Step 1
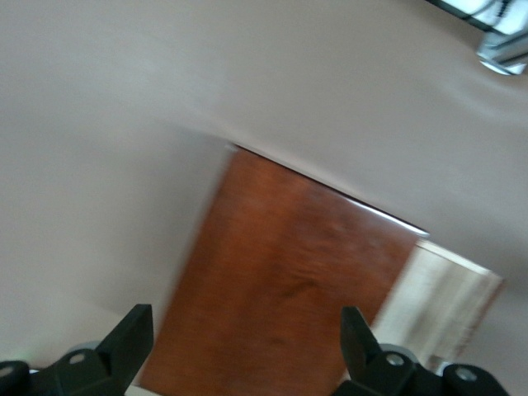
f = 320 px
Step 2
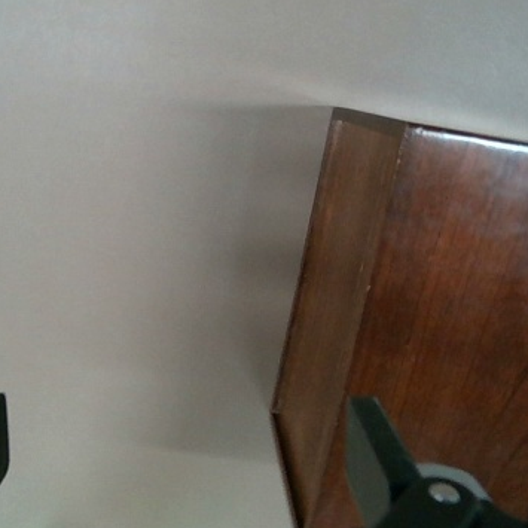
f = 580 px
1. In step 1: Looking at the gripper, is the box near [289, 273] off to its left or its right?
right
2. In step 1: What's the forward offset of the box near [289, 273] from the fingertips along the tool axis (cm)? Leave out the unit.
23.1
